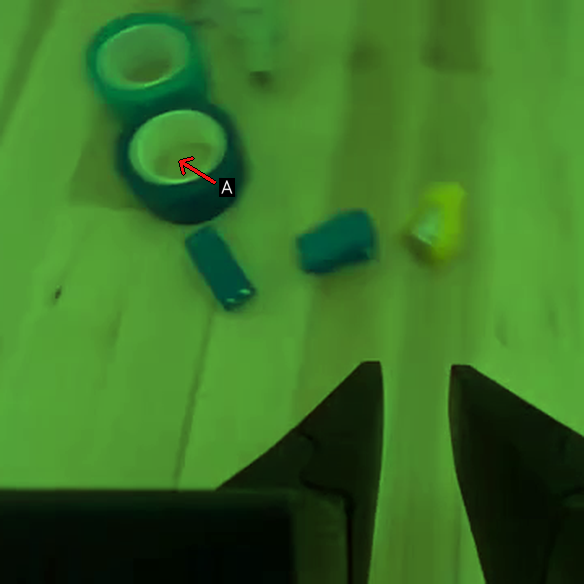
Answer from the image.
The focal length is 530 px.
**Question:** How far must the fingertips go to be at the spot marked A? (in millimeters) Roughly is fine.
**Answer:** Roughly 227 millimetres.

